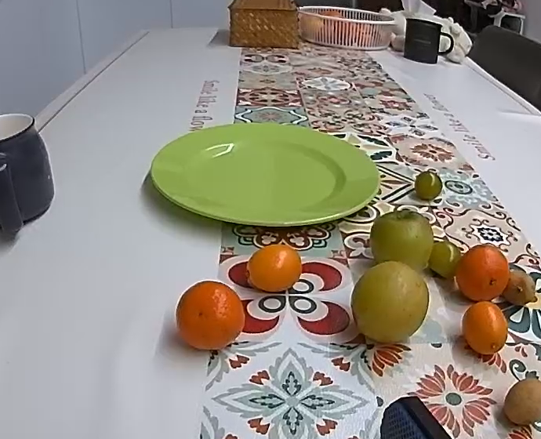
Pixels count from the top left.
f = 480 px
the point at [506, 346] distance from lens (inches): 11.9
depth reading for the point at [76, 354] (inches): 10.7
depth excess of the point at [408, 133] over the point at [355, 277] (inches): 10.7
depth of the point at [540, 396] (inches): 9.3
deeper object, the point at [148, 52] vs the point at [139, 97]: point at [148, 52]
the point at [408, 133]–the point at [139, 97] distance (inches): 15.9
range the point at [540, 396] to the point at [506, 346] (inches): 2.6
